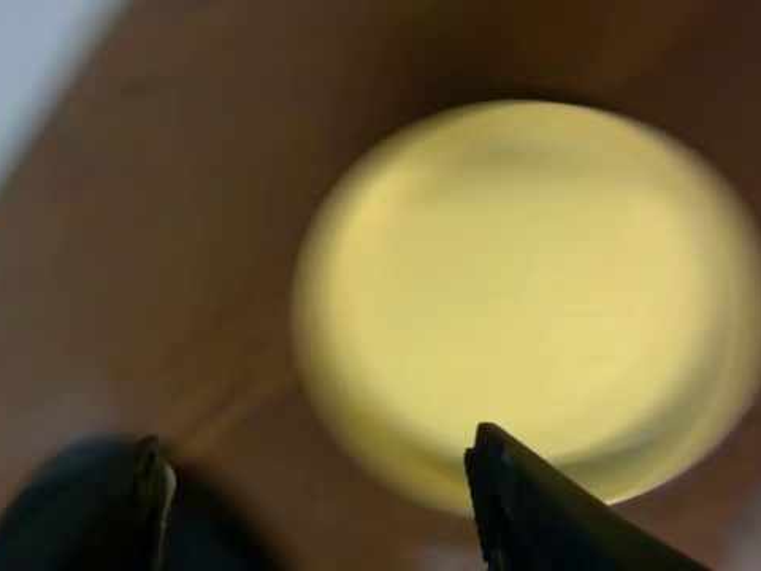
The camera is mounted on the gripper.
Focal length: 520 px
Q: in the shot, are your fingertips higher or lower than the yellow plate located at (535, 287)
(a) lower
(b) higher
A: a
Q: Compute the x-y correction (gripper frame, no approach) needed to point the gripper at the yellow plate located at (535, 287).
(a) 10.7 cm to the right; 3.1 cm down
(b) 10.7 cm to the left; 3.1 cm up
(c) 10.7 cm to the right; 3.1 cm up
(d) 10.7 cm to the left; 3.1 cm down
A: a
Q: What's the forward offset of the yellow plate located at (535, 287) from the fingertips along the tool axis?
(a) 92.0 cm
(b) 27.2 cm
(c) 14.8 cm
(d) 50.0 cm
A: c
